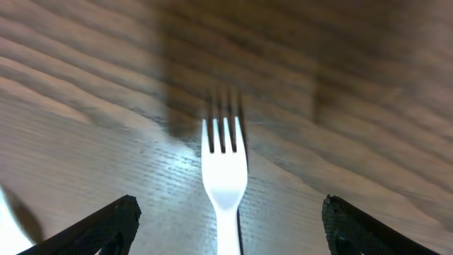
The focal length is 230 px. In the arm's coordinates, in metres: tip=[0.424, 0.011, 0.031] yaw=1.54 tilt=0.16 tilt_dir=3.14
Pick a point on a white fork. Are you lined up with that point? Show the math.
White fork: at (224, 166)
Going straight down, the gripper lands at: (227, 170)
Error right in the image ≈ -0.001 m
Error up in the image ≈ 0.003 m
Image right, in the arm's axes = (cos(yaw), sin(yaw)) = (cos(1.54), sin(1.54)) = (0.031, 1.000)
Image up, in the arm's axes = (-sin(yaw), cos(yaw)) = (-1.000, 0.031)
Move = error right · image right + error up · image up = -0.001 · (0.031, 1.000) + 0.003 · (-1.000, 0.031) = (-0.003, -0.001) m
Target = tip + move = (0.424, 0.011) + (-0.003, -0.001) = (0.421, 0.010) m
Length of the move = √((-0.003)² + (-0.001)²) = 0.003 m
Lined up (within 0.02 m)? 0.003 < 0.02, so yes
